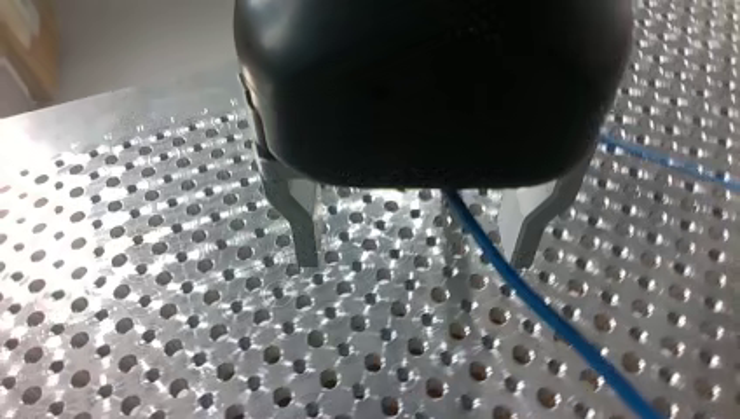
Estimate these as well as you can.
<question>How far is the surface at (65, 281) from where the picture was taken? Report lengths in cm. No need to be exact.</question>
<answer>Its depth is about 27 cm.</answer>
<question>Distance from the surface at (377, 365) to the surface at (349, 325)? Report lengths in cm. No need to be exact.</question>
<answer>approx 2 cm</answer>
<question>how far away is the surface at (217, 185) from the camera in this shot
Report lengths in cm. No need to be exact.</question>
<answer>Looks like 30 cm.</answer>
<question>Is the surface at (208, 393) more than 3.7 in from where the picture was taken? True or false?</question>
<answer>true</answer>
